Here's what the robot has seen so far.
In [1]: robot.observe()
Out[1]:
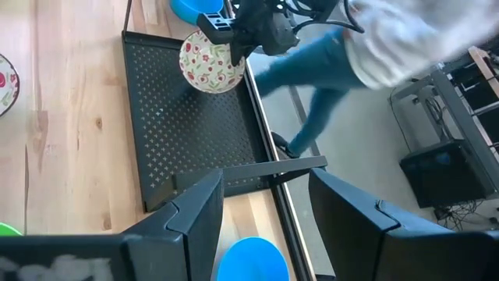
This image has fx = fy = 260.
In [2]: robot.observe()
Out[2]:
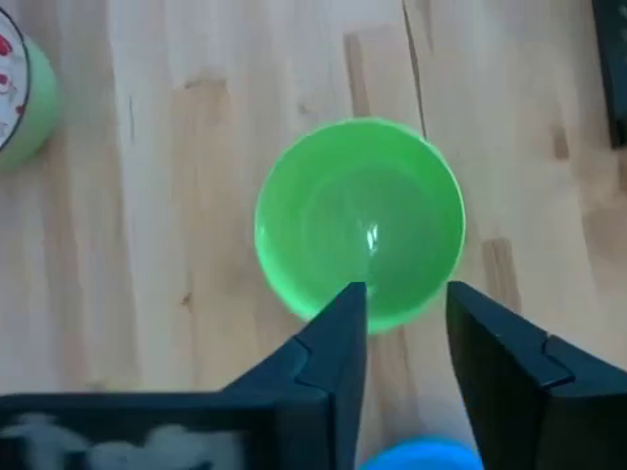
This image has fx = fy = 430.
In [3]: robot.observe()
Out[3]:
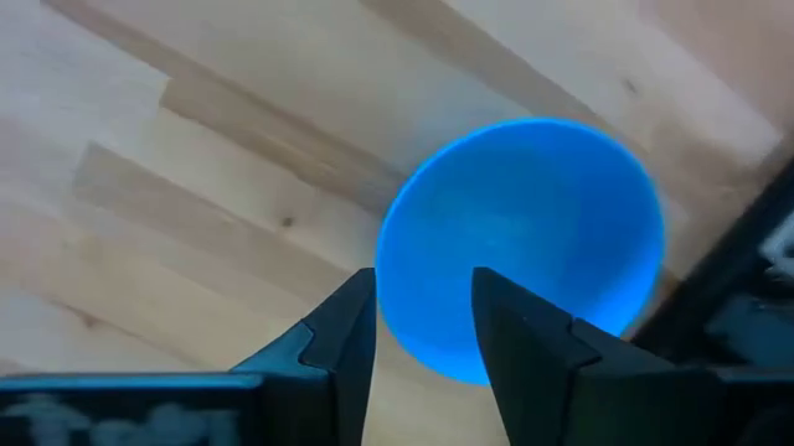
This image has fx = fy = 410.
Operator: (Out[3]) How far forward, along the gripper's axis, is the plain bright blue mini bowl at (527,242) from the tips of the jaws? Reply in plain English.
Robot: 9.3 centimetres from the fingertips.
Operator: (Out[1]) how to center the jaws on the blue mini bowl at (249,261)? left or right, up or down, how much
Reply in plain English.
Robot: About 0.9 centimetres left and 25.8 centimetres down.
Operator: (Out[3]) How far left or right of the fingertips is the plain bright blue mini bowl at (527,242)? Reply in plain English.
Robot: 5.6 centimetres right.
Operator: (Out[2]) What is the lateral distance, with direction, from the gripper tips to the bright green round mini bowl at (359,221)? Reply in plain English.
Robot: Estimate: 2.1 centimetres left.
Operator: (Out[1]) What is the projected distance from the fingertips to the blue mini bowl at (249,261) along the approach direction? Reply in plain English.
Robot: About 20.4 centimetres along the axis.
